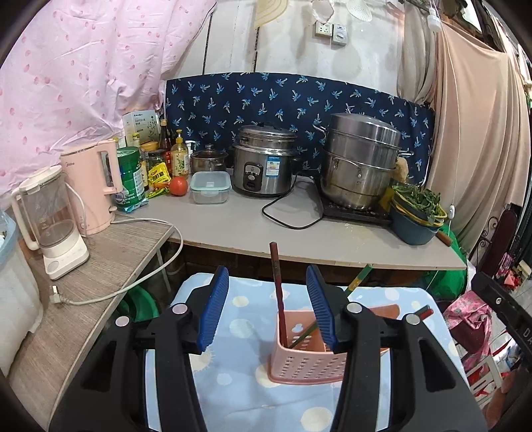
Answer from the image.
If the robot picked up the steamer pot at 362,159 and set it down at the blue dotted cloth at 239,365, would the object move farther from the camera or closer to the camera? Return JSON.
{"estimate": "closer"}
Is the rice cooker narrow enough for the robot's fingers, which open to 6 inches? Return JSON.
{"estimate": false}
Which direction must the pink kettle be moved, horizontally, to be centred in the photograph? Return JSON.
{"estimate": "right"}
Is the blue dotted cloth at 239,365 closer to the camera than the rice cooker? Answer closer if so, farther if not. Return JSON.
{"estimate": "closer"}
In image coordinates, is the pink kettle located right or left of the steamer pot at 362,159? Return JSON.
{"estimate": "left"}
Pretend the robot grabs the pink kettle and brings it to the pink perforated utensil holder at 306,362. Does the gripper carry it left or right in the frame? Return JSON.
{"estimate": "right"}
